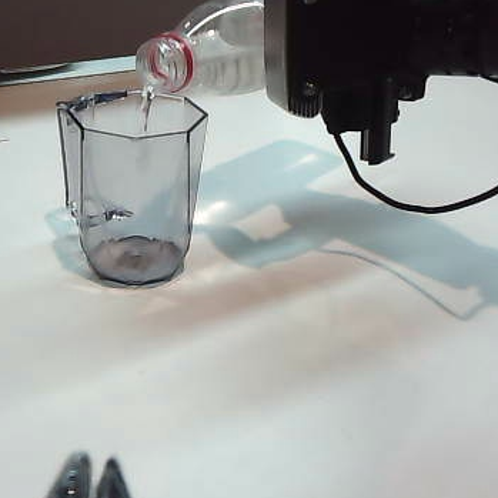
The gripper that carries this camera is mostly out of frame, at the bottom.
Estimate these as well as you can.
How far am I from the mug @ (x=131, y=186), measured at the fingertips? Answer in cm. Leave out the unit. Answer: 28
